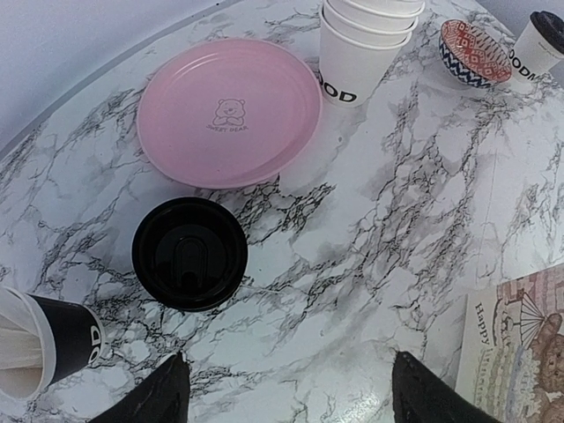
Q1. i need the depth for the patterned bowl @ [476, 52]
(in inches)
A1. 13.5

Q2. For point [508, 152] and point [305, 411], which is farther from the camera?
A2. point [508, 152]

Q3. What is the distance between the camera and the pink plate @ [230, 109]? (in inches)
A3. 12.2

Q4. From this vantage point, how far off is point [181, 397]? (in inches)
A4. 3.3

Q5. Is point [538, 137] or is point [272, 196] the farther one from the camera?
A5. point [538, 137]

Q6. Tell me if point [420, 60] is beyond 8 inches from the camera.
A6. yes

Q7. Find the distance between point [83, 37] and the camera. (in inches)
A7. 11.3

